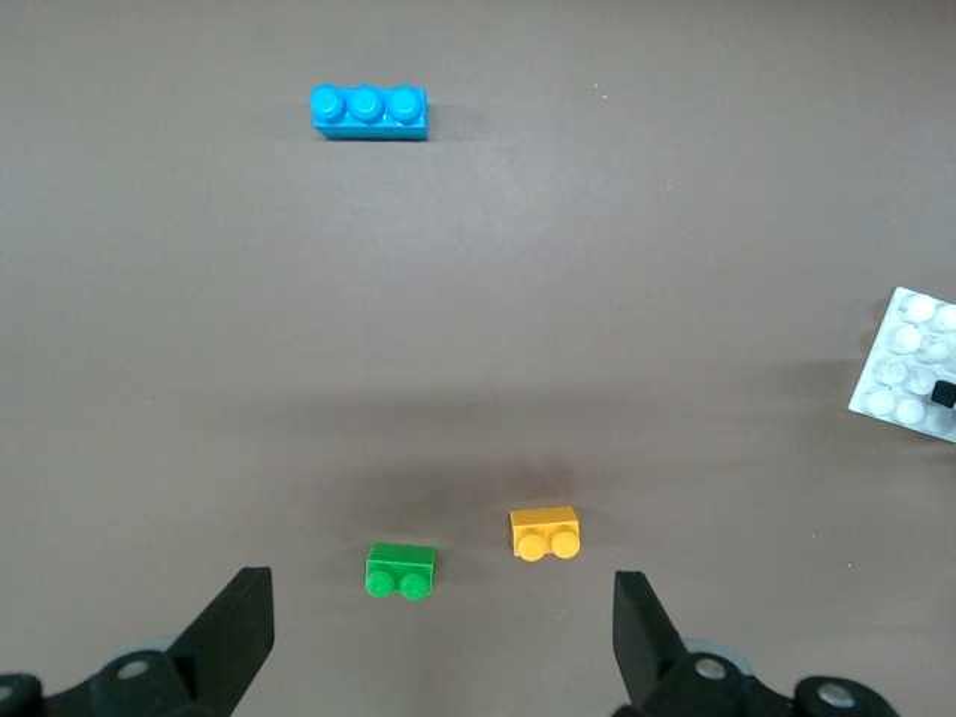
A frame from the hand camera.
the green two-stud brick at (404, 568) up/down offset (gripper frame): down by 6.3 inches
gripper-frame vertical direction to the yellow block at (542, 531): down
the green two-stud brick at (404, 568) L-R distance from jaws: left by 2.5 inches
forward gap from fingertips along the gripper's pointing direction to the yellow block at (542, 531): 14.5 inches
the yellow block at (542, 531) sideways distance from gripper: right by 2.6 inches
